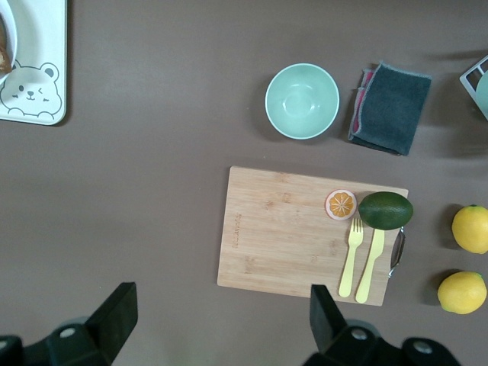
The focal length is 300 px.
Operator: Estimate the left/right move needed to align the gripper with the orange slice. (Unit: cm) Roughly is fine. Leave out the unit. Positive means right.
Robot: +19
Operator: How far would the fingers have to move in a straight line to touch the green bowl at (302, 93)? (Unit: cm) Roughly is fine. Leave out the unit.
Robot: 42
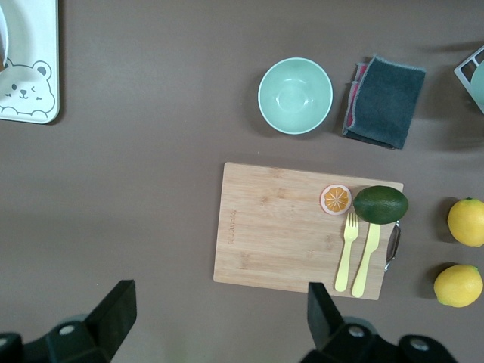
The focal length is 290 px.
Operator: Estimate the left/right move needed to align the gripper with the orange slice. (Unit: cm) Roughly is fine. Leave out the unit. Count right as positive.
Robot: +18
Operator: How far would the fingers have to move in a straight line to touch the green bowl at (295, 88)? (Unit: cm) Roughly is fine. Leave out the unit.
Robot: 42
